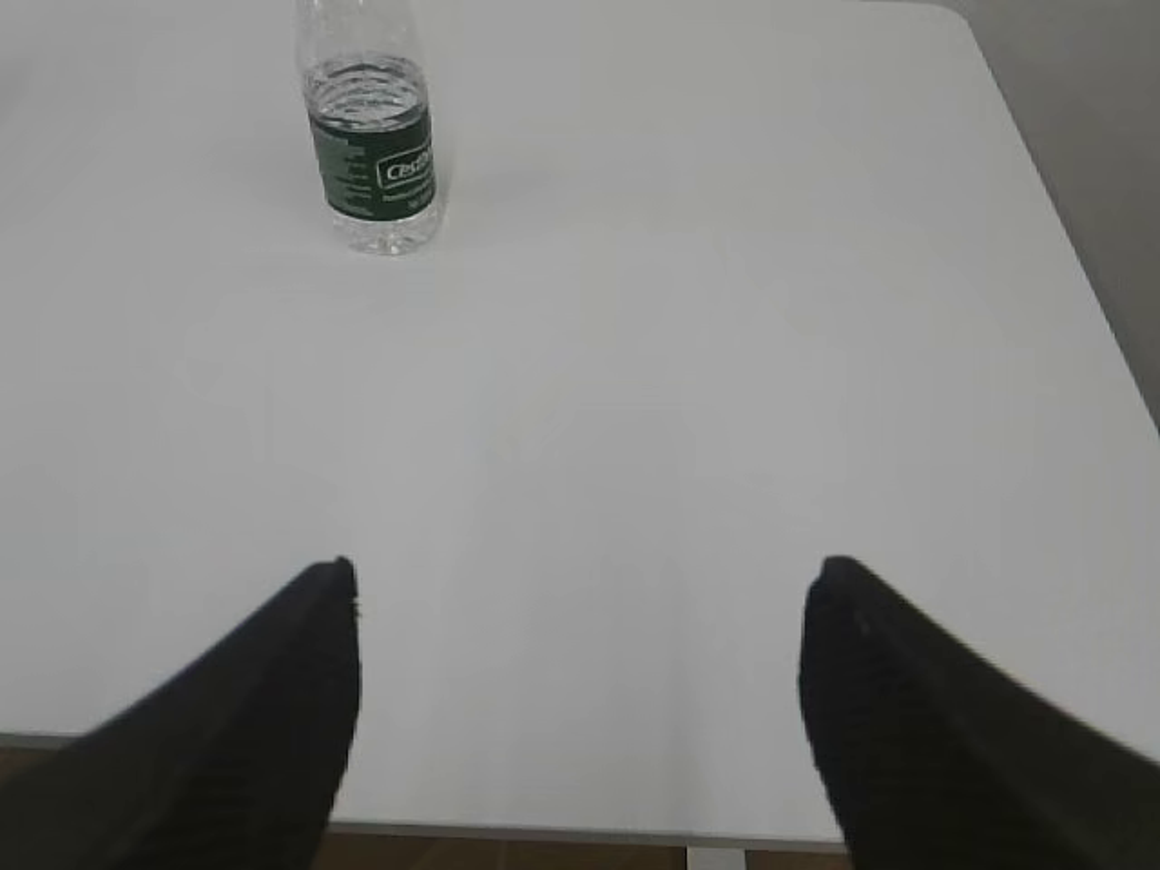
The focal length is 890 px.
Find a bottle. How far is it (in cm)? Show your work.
Location: (372, 133)
Endpoints: (312, 133), (430, 114)
Span in the image = sqrt((430 - 312)^2 + (133 - 114)^2) = 120 px
Real span ≈ 5.8 cm
Depth = focal length * real span / span in the image = 890 * 5.8 / 120 = 43.0 cm
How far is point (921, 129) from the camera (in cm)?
58.2
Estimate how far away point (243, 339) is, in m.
0.445
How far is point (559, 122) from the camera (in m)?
0.573
